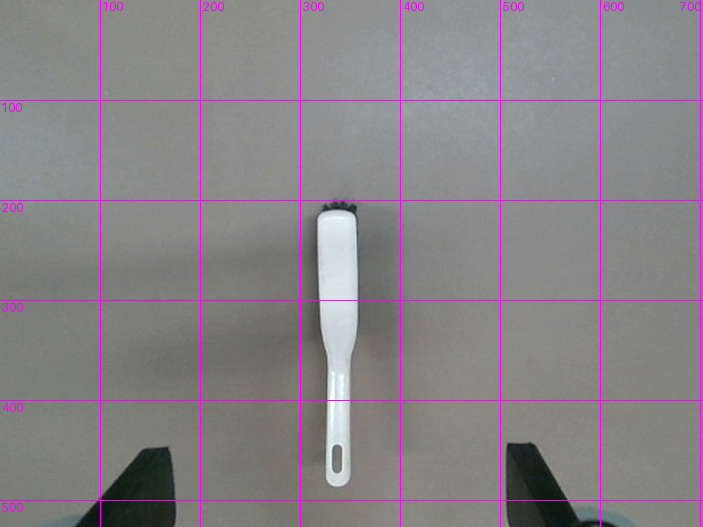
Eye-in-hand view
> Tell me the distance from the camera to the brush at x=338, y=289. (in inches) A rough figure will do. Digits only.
22
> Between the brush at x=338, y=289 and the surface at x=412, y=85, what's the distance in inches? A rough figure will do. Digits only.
9
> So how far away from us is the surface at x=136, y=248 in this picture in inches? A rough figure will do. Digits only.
24
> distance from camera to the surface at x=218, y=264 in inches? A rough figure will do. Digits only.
24
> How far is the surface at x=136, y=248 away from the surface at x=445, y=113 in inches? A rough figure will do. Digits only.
14
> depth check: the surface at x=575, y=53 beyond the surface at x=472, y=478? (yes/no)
no
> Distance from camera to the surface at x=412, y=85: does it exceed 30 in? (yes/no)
no
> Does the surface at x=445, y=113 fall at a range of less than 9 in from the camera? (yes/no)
no
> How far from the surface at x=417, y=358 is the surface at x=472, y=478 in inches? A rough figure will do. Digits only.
6
